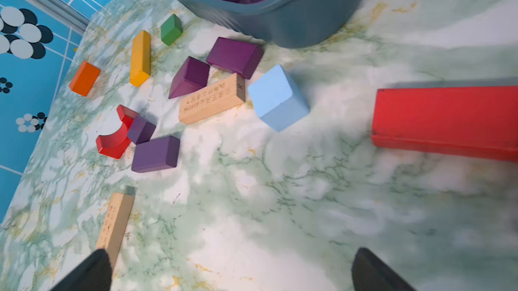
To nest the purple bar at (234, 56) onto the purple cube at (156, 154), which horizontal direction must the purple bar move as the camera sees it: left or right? left
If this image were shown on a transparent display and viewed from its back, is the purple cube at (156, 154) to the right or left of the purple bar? right
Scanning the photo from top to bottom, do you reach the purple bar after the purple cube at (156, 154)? no
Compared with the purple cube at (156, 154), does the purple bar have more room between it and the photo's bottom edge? yes
